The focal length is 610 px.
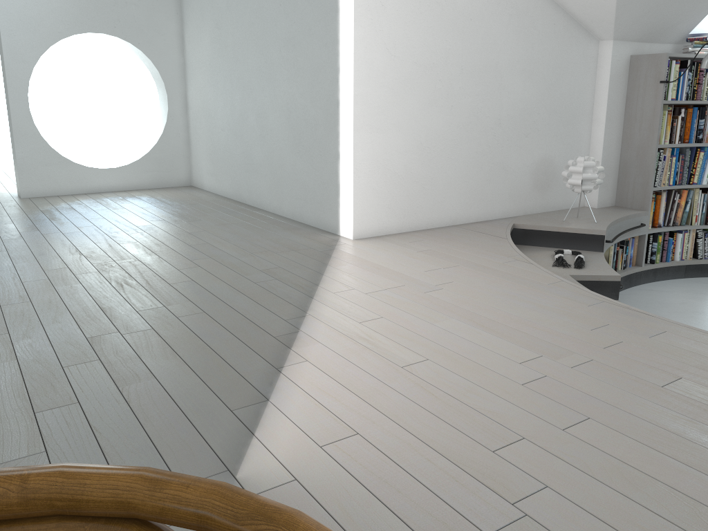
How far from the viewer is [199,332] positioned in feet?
8.53

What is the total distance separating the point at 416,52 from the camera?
14.2 feet

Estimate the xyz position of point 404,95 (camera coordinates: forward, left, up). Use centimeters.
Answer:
(435, -36, 107)

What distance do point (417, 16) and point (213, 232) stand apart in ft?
6.99

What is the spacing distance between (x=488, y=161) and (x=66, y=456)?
3.96 m

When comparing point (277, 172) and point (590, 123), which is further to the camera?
point (590, 123)

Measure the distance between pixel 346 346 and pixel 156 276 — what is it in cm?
146

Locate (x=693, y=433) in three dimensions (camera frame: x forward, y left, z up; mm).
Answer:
(1826, -1012, -554)

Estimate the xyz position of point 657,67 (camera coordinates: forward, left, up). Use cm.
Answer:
(528, -261, 155)

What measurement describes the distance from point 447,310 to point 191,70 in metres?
4.85

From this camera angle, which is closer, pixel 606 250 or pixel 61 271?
pixel 61 271

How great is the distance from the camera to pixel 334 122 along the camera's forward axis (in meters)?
4.34

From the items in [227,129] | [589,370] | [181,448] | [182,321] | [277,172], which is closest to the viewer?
[181,448]

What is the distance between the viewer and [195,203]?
230 inches

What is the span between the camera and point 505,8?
15.5 ft

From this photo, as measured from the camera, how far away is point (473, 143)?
4811mm

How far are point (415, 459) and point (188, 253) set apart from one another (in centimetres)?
263

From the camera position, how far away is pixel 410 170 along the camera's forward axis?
14.8 feet

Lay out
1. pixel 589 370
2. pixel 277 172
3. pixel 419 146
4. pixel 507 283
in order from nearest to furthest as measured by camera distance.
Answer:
1. pixel 589 370
2. pixel 507 283
3. pixel 419 146
4. pixel 277 172

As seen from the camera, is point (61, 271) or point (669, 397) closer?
point (669, 397)

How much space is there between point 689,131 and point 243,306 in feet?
15.2

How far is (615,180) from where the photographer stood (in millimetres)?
5718

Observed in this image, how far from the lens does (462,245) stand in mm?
4192
